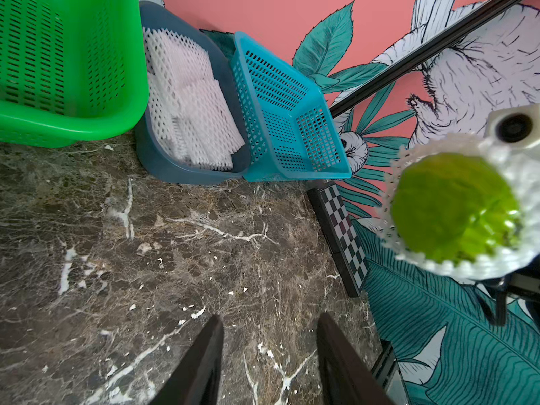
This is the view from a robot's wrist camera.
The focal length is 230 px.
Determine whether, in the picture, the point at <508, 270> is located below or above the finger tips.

above

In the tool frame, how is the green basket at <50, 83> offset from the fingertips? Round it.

9 inches to the left, 3 inches up and 8 inches forward

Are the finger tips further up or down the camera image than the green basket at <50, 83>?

down

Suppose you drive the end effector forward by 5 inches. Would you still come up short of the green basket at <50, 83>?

yes

